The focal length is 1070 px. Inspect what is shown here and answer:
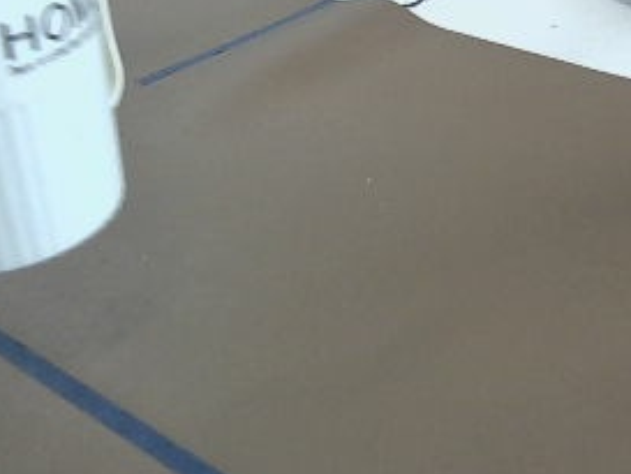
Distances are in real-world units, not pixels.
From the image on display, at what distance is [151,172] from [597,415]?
270 millimetres

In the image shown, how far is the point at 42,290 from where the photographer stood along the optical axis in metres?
0.48

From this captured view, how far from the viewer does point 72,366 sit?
0.43m

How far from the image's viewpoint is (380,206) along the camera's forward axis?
533mm

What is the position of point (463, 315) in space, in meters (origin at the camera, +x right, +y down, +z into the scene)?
(0.063, 0.033, 0.457)

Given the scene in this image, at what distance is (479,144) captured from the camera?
58.7 cm

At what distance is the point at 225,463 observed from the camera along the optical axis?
1.275 ft

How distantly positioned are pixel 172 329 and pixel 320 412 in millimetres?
80

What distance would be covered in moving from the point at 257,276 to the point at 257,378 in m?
0.07

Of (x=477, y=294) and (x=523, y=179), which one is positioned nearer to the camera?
(x=477, y=294)

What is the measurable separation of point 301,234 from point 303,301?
0.05 m

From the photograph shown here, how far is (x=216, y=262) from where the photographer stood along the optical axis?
0.49 meters

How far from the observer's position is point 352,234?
0.51m

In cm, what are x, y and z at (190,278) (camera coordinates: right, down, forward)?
(-5.6, 1.8, 48.3)

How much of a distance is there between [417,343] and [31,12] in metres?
0.22

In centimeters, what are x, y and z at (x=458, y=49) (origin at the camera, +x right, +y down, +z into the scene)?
(9.6, -12.5, 70.2)

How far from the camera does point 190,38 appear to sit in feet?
2.38

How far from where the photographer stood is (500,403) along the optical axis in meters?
0.41

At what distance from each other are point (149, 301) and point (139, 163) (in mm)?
128
